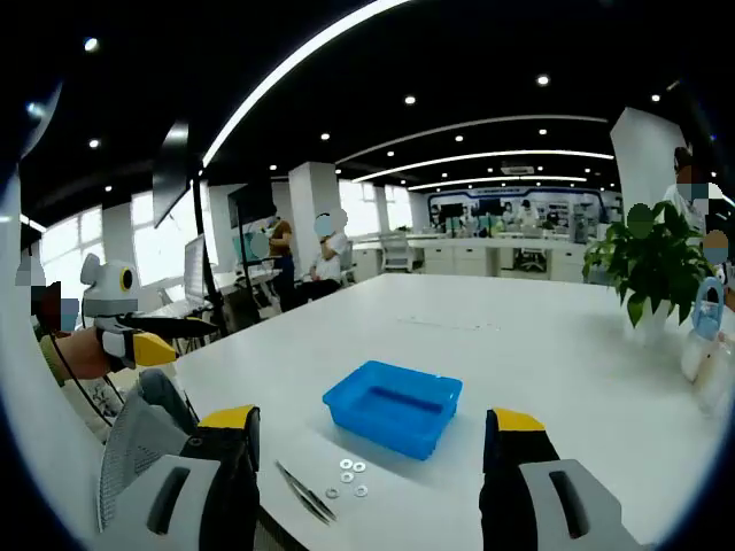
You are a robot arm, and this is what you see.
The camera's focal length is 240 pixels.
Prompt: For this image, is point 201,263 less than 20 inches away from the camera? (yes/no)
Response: No.

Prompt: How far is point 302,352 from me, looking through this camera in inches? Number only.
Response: 21.3

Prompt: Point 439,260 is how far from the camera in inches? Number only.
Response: 109.6

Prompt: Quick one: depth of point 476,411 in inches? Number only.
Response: 12.0

